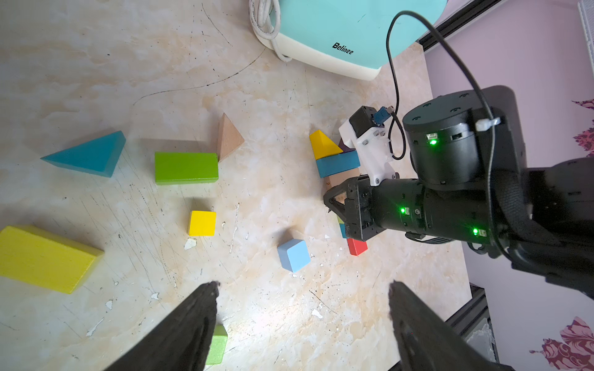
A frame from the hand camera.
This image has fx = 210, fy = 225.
> Which direction, right or left from the camera's perspective, does the light blue cube at pixel (294, 254) travel if someone pushes it directly away from the green bar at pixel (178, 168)?
right
> If the light blue cube at pixel (294, 254) should be pushed toward the green bar, do the fingers go on its right or left side in the camera image?
right
> Is 'go right' good advice for getting the gripper to the yellow cube at pixel (203, 219), judging by the camera view?
no
